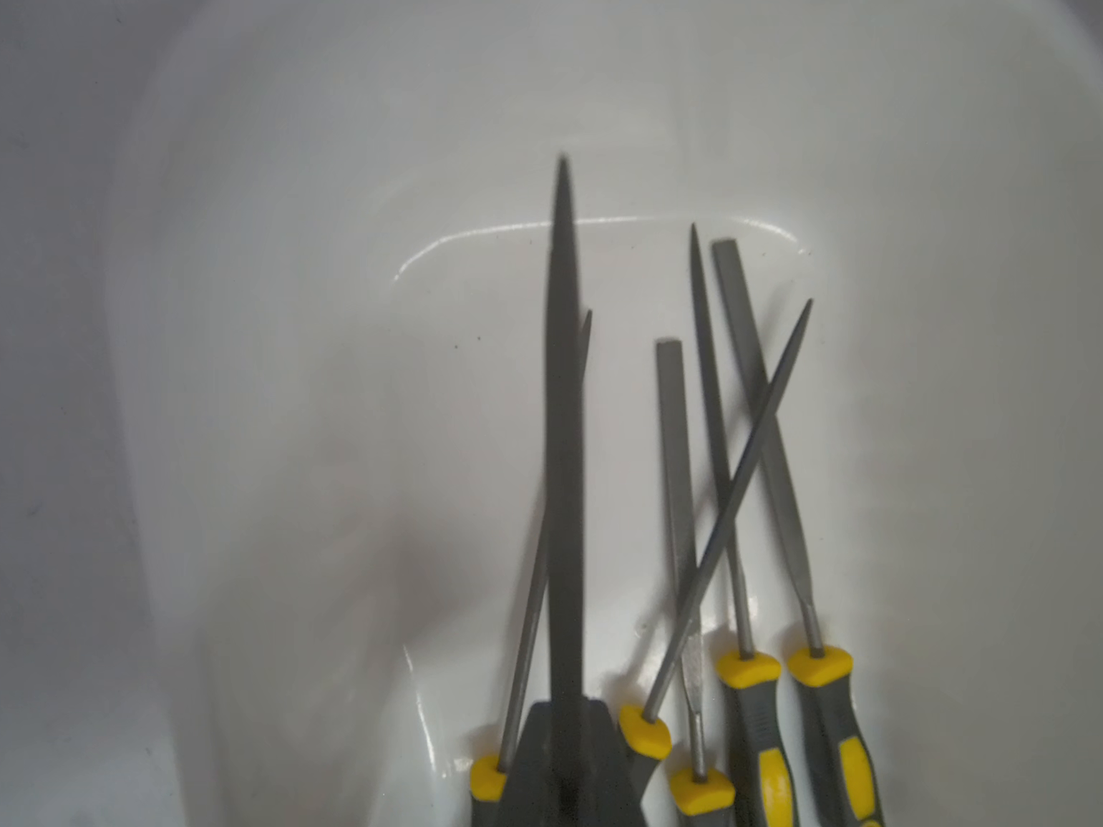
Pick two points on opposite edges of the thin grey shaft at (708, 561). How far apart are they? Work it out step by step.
True size ~ 13.0 cm
Edges: (646, 720), (812, 300)
Apparent size = sqrt((812 - 646)**2 + (720 - 300)**2) = 452 px
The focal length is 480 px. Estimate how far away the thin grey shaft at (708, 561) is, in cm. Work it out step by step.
Distance = focal length * true size / apparent size = 480 * 13.0 / 452 = 13.8 cm
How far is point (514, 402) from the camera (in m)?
0.138
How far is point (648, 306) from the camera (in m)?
0.142
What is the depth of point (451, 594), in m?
0.140
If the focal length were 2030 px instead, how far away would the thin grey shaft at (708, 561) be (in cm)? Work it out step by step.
Distance = focal length * true size / apparent size = 2030 * 13.0 / 452 = 58.4 cm
